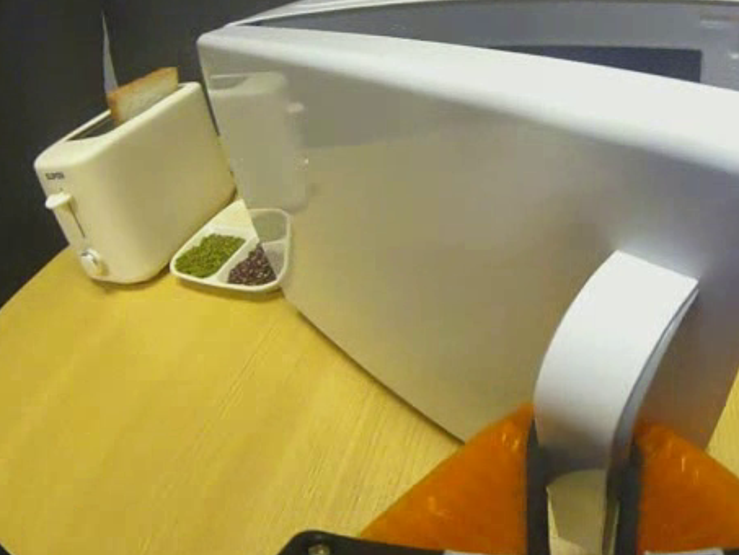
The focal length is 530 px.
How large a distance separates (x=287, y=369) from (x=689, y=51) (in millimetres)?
348

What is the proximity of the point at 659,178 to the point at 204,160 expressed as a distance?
596 millimetres

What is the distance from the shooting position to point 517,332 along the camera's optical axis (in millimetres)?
164

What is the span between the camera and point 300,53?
0.19 metres

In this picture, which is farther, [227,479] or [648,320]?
[227,479]

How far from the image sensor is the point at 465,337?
0.642 feet

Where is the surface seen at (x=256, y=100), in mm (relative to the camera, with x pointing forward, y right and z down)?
(248, -61, -93)

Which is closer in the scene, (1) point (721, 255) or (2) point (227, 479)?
(1) point (721, 255)

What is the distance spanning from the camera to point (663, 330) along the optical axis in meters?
0.10

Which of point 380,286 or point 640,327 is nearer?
point 640,327

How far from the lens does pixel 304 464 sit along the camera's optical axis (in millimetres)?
324

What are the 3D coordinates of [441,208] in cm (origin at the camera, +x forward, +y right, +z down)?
(16.0, 2.1, -2.4)

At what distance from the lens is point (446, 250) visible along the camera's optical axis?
0.17m

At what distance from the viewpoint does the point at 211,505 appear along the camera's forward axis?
1.040 feet

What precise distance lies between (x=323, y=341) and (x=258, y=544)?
0.595ft

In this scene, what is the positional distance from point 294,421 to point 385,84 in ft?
0.91

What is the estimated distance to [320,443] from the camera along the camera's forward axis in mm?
335

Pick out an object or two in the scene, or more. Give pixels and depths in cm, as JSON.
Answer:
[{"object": "wooden table", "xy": [178, 461], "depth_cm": 35.5}, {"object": "door handle", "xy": [610, 364], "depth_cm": 9.9}]
